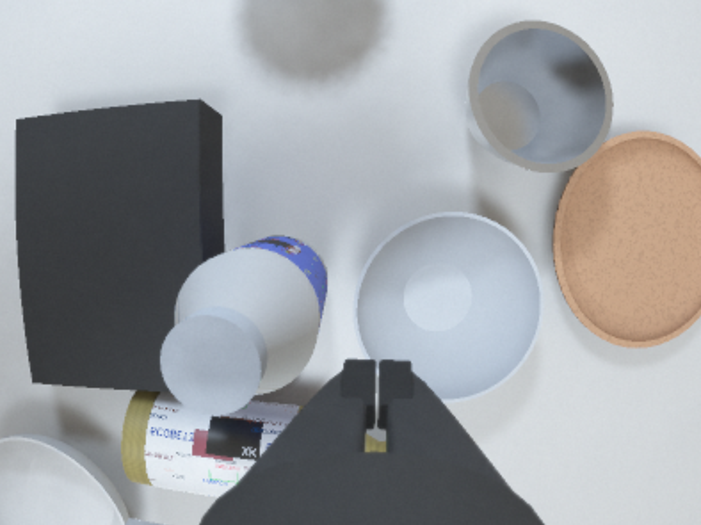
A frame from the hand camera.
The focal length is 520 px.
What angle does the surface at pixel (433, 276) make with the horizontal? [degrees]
0°
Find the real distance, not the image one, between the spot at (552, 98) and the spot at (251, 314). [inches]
9 inches
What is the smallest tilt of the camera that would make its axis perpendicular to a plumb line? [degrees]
84°
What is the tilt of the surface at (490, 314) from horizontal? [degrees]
49°
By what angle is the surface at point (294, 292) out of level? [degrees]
67°
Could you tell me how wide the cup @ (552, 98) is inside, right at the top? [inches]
3 inches
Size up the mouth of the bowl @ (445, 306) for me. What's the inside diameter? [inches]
4 inches
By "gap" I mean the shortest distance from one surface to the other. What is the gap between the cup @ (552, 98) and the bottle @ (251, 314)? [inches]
4 inches
